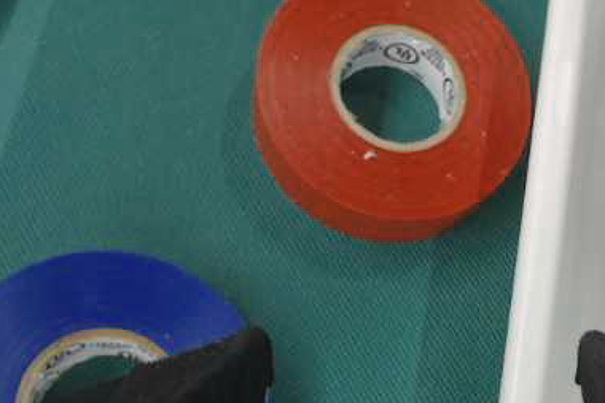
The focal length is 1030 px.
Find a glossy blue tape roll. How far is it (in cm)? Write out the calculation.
Pixel: (66, 311)
Edges: (53, 258), (88, 359)
Size in the image = √((88 - 53)² + (359 - 258)²) = 107 px
Actual size ≈ 2.5 cm
Distance = focal length × actual size / size in the image = 1030 × 2.5 / 107 = 24.1 cm
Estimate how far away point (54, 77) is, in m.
0.27
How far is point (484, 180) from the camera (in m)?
0.27
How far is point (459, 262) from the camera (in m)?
0.29
